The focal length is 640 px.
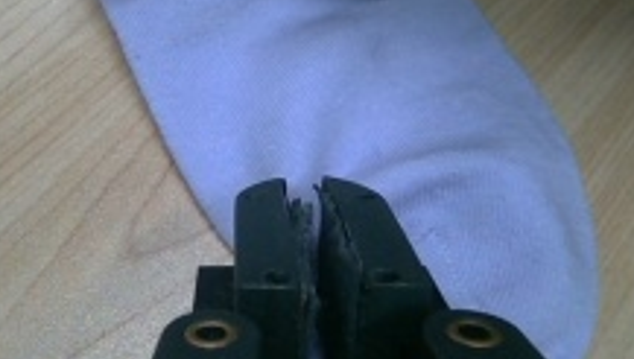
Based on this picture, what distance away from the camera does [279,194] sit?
0.304ft

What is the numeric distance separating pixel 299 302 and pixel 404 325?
1.2 centimetres

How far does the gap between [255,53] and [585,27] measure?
8.4 centimetres

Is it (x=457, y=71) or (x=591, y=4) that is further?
(x=591, y=4)

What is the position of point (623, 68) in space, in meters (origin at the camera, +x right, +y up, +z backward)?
(0.069, 0.025, -0.154)

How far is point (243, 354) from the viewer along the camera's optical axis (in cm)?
6.4

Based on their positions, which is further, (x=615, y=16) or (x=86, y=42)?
(x=615, y=16)

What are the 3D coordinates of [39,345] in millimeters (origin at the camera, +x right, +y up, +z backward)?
(-46, -28, -100)

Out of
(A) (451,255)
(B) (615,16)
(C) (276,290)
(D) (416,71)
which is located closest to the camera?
(C) (276,290)

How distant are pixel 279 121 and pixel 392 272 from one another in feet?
0.146

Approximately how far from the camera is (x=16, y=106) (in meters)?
0.121

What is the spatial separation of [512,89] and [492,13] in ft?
0.092

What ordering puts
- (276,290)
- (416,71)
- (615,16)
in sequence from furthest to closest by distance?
(615,16)
(416,71)
(276,290)

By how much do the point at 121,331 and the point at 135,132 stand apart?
0.040 m

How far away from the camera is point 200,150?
0.113m

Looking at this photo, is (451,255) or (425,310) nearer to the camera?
(425,310)

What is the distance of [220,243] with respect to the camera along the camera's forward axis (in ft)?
0.375

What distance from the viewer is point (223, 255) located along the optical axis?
0.114 m

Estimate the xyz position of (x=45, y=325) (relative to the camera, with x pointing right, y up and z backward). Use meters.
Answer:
(-0.046, -0.025, -0.102)

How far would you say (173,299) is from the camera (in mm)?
108

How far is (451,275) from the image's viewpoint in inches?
3.91

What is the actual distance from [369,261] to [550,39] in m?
0.100

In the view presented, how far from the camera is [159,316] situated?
10.6cm
